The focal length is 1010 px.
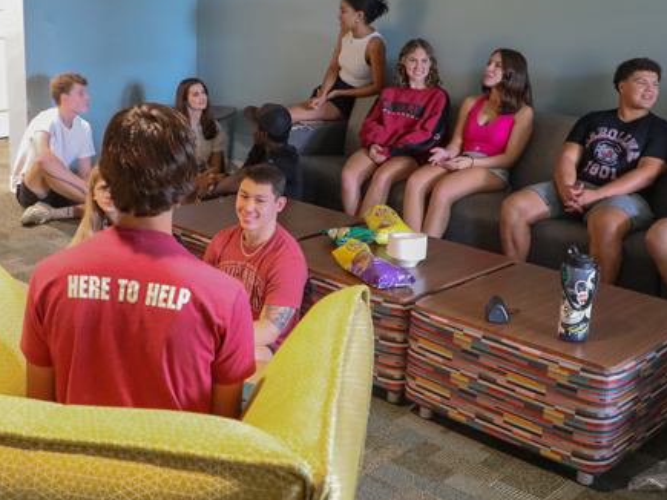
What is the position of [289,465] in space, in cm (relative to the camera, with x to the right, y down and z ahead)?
(-5, 23, 108)

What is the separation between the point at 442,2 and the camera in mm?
5220

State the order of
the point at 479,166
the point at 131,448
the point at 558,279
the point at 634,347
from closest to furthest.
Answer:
the point at 131,448 → the point at 634,347 → the point at 558,279 → the point at 479,166

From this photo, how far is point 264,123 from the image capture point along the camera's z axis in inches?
184

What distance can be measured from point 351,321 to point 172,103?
17.2 feet

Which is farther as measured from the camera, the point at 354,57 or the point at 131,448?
the point at 354,57

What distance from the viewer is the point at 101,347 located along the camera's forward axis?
1.59m

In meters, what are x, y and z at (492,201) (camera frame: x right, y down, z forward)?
(0.70, -0.21, 4.42)

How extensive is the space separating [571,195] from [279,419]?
311 centimetres

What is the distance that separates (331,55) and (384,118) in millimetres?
977

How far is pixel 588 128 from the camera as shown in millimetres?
4315

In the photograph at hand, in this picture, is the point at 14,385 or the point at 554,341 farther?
the point at 554,341

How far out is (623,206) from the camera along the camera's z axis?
157 inches

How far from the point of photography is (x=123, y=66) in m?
6.23

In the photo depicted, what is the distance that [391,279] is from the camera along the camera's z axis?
3.18m

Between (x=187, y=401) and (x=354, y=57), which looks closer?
(x=187, y=401)

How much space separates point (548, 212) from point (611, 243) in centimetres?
37

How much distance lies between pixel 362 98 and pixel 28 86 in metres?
1.99

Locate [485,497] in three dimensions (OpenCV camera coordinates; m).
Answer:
(0.41, 0.67, 2.73)

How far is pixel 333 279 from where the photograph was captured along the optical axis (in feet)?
10.6

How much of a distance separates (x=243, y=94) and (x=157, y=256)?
16.3 ft

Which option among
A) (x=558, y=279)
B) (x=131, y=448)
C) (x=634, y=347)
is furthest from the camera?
(x=558, y=279)

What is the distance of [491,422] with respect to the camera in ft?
9.72
